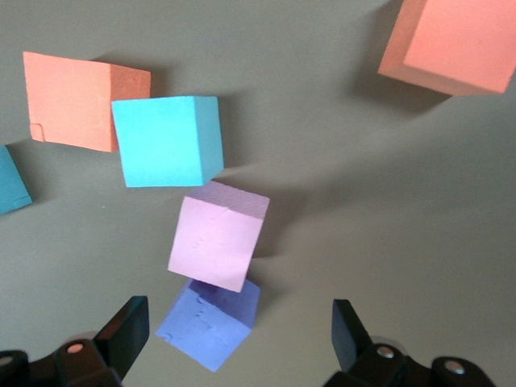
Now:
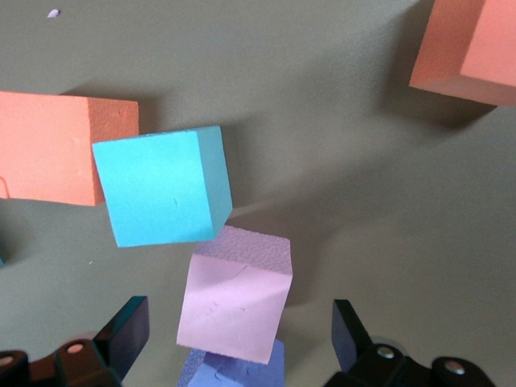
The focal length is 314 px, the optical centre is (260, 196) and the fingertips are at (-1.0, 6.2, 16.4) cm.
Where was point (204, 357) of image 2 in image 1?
[190, 284]
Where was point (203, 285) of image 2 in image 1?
[191, 222]
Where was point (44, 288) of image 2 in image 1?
[64, 225]
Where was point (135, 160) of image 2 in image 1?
[144, 117]
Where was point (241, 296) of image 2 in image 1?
[221, 234]
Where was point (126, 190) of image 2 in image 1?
[135, 141]
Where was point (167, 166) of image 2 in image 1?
[168, 123]
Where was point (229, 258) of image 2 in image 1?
[213, 202]
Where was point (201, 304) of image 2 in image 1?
[189, 238]
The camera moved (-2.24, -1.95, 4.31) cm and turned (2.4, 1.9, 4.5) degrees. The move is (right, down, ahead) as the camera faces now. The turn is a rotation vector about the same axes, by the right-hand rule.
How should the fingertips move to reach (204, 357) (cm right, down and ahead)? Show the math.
Match in image 1: (190, 284)
Lens distortion: small
With the camera's turn undone = (190, 284) rotated by (-2.4, -1.9, -4.5) degrees = (186, 305)
Parallax in y = 305 − 357 = -52 px
Pixels from centre = 305 − 196 = 109 px
Depth = (focal length × move down − pixels from centre × move ahead) ÷ parallax = (314 × (-1.95) − 109 × 4.31) ÷ (-52) = (-612.3 − 469.79) ÷ (-52) = -1082.09 ÷ (-52) = 20.8 cm
Right of the camera ≈ -3.8 cm
Down from the camera ≈ 10.8 cm
From the fingertips = (right, down, depth) − fingertips = (-3.8, 10.8, 20.8) − (-1.0, 6.2, 16.4) = (-2.8, 4.6, 4.4) cm
Would the fingertips close on that exact spot? no
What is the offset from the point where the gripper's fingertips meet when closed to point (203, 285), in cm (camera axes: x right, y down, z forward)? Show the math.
Match in image 1: (191, 222)
Lens distortion: small
With the camera's turn undone = (191, 222) rotated by (-2.4, -1.9, -4.5) degrees = (182, 241)
Parallax in y = 241 − 285 = -44 px
Pixels from centre = 241 − 196 = 45 px
Depth = (focal length × move down − pixels from centre × move ahead) ÷ parallax = (314 × (-1.95) − 45 × 4.31) ÷ (-44) = (-612.3 − 193.95) ÷ (-44) = -806.25 ÷ (-44) = 18.3 cm
Right of the camera = (x − centre x) × depth ÷ focal length = (203 − 260) × 18.3 ÷ 314 = -3.3 cm
Down from the camera = (y − centre y) × depth ÷ focal length = (285 − 196) × 18.3 ÷ 314 = 5.2 cm
From the fingertips = (right, down, depth) − fingertips = (-3.3, 5.2, 18.3) − (-1.0, 6.2, 16.4) = (-2.3, -1.0, 1.9) cm
Would the fingertips close on that exact spot? no
